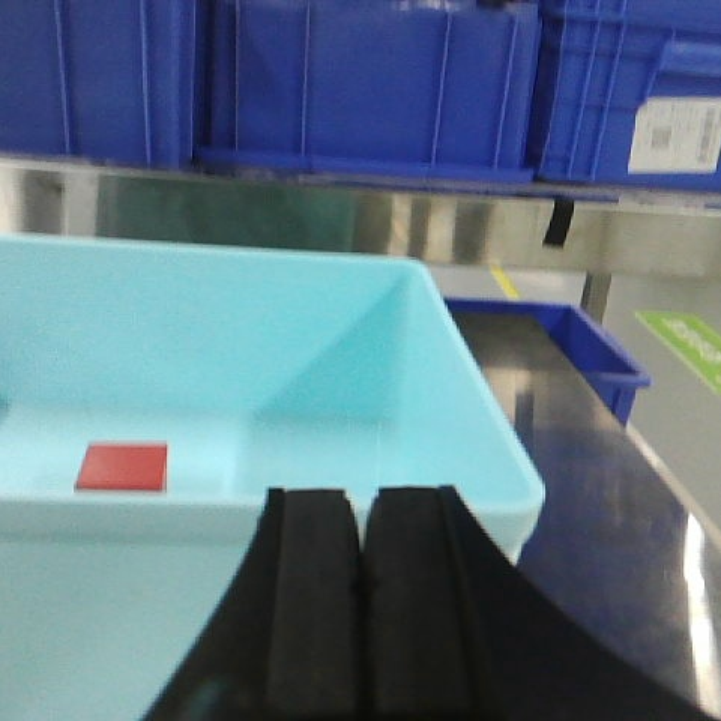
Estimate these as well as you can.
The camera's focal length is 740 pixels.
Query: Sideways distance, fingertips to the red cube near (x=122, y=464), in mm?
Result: 102 mm to the left or so.
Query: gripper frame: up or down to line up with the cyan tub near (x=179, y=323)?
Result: Move down.
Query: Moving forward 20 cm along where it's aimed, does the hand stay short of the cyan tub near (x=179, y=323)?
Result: yes
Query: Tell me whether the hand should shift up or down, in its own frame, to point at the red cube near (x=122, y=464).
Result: Move down.
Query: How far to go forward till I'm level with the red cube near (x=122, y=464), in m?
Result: Around 0.185 m forward.
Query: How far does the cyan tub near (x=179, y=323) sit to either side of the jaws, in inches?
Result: My estimate is 3.9 in to the left.
